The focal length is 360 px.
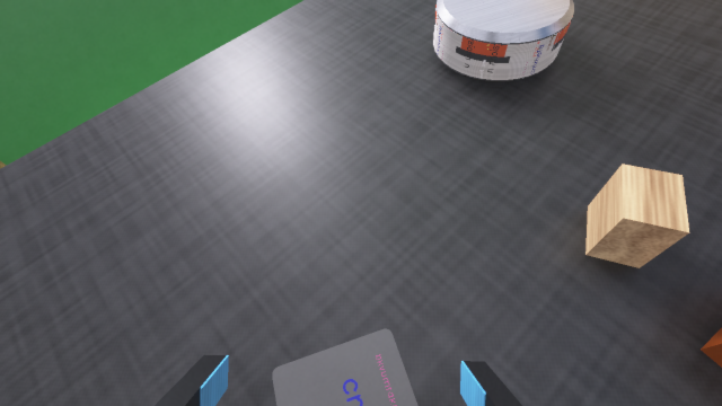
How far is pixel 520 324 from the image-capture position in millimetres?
154

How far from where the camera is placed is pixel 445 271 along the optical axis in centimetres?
17.0

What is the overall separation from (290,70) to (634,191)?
22.3 centimetres

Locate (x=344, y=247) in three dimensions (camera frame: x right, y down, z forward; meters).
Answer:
(-0.008, 0.023, 0.182)

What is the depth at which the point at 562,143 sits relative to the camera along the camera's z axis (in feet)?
0.673

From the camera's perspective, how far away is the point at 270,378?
0.499 ft

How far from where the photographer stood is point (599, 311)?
154 millimetres

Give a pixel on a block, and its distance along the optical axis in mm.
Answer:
(636,215), 140 mm

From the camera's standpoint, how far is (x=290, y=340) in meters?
0.160

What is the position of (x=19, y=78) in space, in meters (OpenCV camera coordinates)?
(-1.651, -0.603, 1.735)

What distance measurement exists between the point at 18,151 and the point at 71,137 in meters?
1.691

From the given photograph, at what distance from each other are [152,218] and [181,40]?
76.55 inches

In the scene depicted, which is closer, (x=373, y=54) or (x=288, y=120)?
(x=288, y=120)

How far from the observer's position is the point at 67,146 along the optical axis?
0.244 meters

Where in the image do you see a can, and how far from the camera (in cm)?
(500, 36), 21.0 cm

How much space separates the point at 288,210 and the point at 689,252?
7.67 inches

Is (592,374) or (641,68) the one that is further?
(641,68)

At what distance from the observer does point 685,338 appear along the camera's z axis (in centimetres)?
14.5

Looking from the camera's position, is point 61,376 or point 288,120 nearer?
point 61,376
